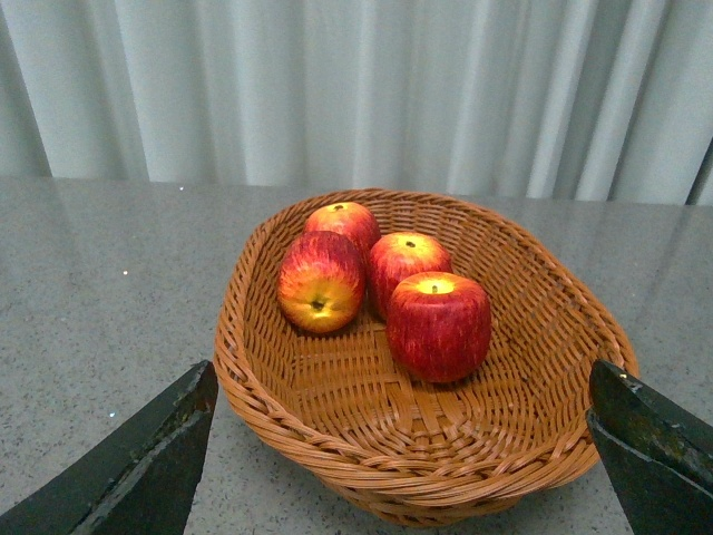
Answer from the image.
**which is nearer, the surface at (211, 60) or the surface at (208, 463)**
surface at (208, 463)

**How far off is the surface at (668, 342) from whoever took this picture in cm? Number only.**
35.9

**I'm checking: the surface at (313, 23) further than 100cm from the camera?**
No.

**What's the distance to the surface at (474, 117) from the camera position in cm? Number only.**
61.5

